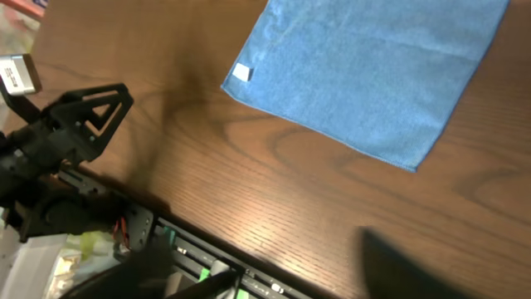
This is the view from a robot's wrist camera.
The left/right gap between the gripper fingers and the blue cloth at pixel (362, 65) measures 0.128m right.
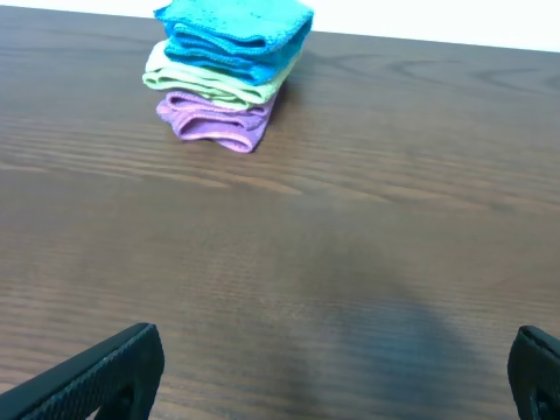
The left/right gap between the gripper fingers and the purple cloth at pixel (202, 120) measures 0.120m left.
